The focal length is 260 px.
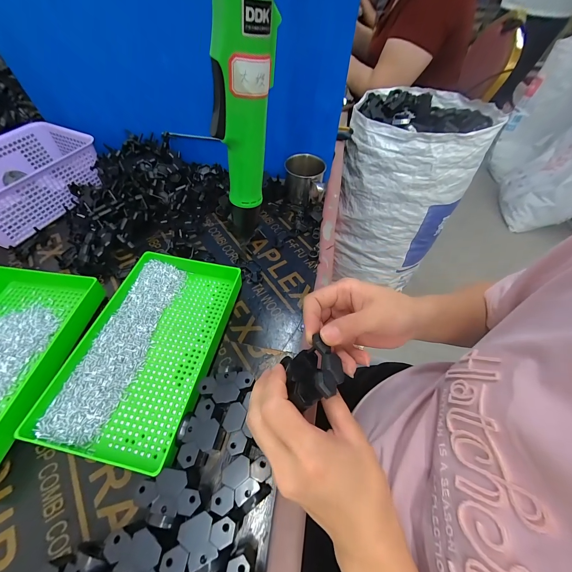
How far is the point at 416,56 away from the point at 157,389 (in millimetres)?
1061

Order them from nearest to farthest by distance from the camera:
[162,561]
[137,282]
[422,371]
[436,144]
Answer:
[162,561], [137,282], [422,371], [436,144]

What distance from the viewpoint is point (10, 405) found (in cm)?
28.5

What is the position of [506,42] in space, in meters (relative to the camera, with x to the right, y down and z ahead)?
(0.647, -0.713, 0.763)

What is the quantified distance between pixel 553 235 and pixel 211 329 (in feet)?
6.502

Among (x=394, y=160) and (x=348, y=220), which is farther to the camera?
(x=348, y=220)

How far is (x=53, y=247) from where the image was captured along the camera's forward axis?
443 millimetres

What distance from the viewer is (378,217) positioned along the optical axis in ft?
2.446

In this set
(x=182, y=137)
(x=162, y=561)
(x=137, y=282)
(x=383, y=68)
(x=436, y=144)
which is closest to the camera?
(x=162, y=561)

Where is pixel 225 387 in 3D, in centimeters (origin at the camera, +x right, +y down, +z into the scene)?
(-6.3, 10.7, 27.4)

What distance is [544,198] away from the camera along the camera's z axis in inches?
55.29

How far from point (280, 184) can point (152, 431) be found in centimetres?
47.0

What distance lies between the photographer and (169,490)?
225mm

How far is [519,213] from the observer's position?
146.1cm

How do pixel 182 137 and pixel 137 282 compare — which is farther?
pixel 182 137

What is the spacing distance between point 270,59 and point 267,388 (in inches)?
9.17

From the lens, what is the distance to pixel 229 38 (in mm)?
164

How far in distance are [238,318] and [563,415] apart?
318 millimetres

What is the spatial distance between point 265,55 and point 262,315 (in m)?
0.280

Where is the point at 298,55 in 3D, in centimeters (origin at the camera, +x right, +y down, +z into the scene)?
(2.3, -42.8, 48.4)

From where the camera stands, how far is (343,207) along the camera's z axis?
0.817 meters

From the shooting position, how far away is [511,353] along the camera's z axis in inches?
8.71

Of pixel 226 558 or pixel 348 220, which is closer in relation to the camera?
pixel 226 558
